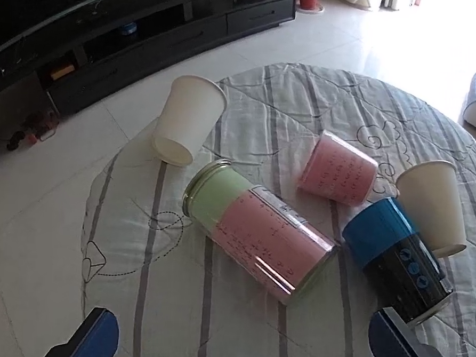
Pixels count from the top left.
Operator: Sweeping your gaze from the left side of the picture, which of the pink-labelled jar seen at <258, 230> or the pink cup seen at <338, 172> would you notice later?
Robot: The pink cup
Operator: Trading the positions of the pink cup seen at <338, 172> and the pink-labelled jar, which of them, the pink cup seen at <338, 172> or the pink-labelled jar, moves to the right?
Robot: The pink-labelled jar
Operator: Sweeping your gaze down the frame from its upper edge, which would you notice first, the pink-labelled jar or the pink cup seen at <338, 172>?
Robot: The pink cup
Operator: Which side of the image is free of the black TV stand seen at <93, 42>, left or right?
Robot: Right
